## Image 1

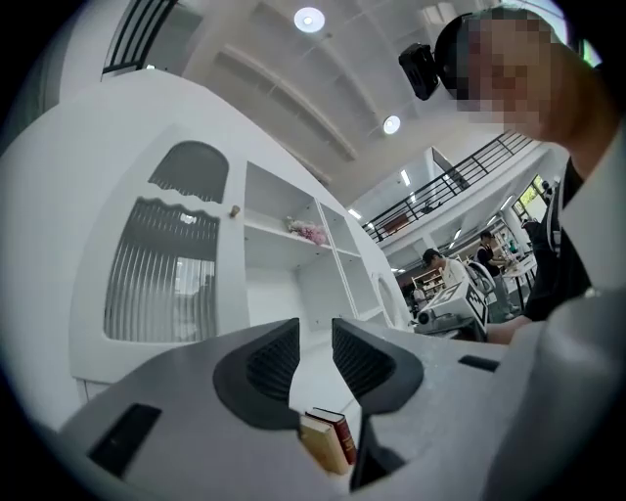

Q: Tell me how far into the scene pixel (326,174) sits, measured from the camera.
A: 5.46m, roughly.
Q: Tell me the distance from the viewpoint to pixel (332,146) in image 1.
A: Maybe 4.49m.
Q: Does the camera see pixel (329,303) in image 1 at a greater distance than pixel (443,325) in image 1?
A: yes
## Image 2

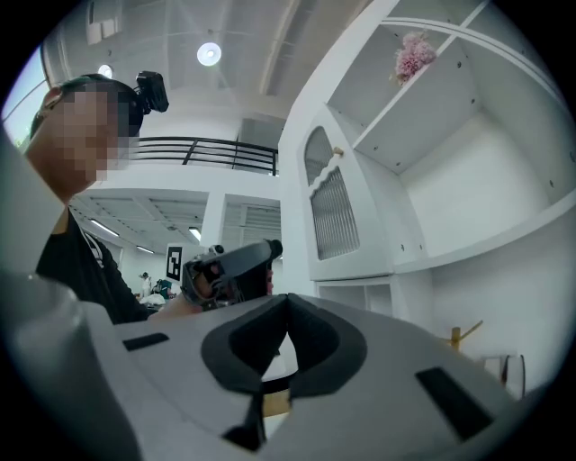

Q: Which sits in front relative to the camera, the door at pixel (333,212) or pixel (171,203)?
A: The door at pixel (333,212) is in front.
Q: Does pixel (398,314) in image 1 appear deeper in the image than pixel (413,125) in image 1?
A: no
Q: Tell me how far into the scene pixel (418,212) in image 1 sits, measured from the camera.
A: It's roughly 4.08m from the lens.
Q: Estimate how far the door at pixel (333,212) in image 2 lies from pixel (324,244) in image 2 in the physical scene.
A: Looks like 0.10m.
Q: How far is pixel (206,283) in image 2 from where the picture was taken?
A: 0.16m or so.
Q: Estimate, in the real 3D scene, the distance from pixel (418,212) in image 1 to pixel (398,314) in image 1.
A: ~3.89m
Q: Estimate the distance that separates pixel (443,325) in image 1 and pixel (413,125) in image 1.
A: Around 6.23m, point to point.
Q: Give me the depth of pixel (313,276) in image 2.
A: It's about 0.43m away.
